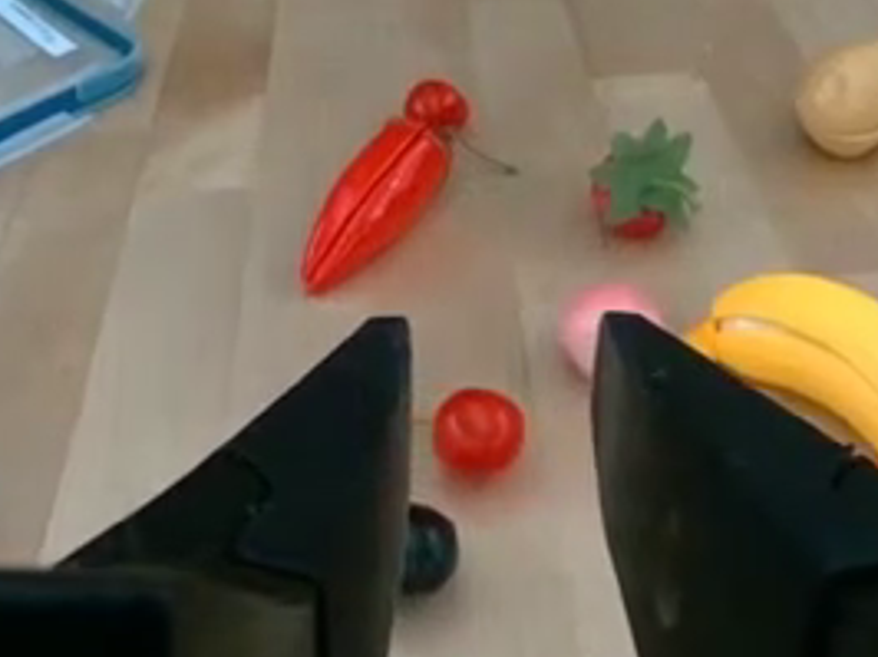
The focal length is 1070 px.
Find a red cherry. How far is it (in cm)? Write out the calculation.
Pixel: (476, 414)
Edge pixels: (434, 432), (523, 432)
Span in pixels = 523 − 434 = 89 px
Actual span ≈ 2.4 cm
Depth = focal length × actual span / span in pixels = 1070 × 2.4 / 89 = 28.9 cm
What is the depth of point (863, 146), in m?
0.397
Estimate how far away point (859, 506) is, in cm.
6.5
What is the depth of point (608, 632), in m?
0.261
